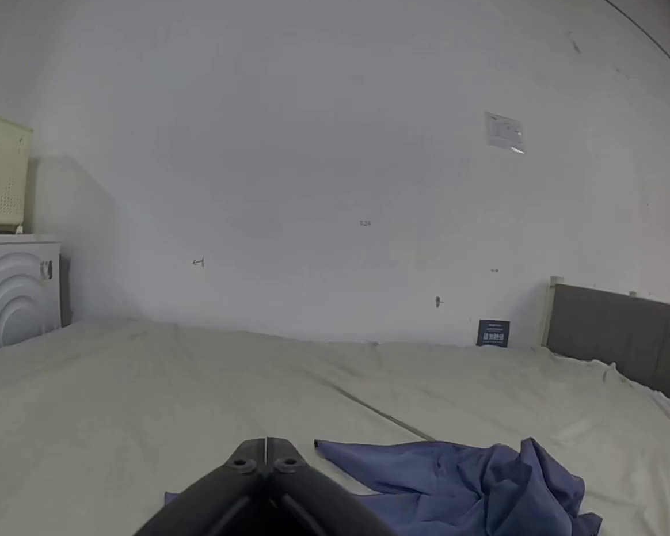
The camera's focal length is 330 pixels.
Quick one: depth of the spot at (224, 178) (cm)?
About 120.3cm

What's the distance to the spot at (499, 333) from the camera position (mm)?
About 1391mm

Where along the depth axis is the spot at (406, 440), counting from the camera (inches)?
About 20.7in

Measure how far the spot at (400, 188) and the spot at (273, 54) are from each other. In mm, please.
About 774mm

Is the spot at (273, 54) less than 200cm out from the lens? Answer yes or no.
Yes

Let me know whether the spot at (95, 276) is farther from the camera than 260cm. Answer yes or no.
No

